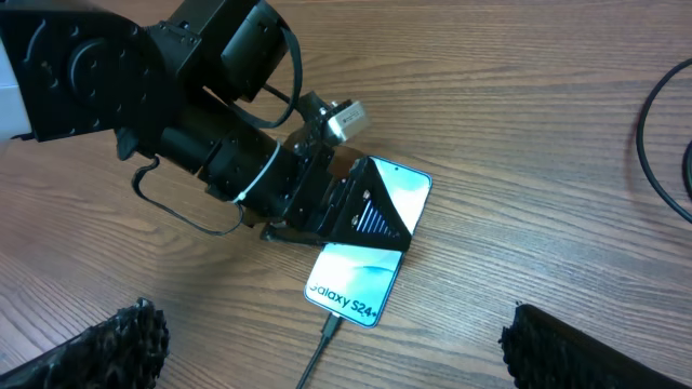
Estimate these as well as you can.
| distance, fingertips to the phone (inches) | 9.9 |
